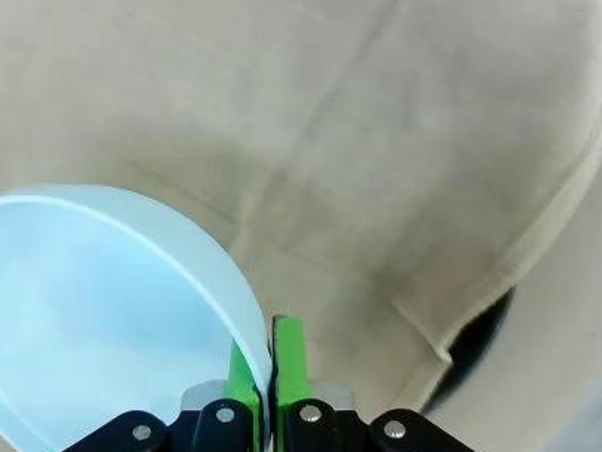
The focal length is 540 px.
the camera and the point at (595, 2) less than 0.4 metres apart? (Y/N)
Y
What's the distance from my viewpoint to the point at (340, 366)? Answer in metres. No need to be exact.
0.23
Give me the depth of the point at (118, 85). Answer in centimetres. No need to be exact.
20
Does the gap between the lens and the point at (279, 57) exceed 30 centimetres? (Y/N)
N
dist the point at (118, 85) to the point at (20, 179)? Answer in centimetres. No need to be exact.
6
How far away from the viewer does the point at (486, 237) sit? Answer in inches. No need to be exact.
8
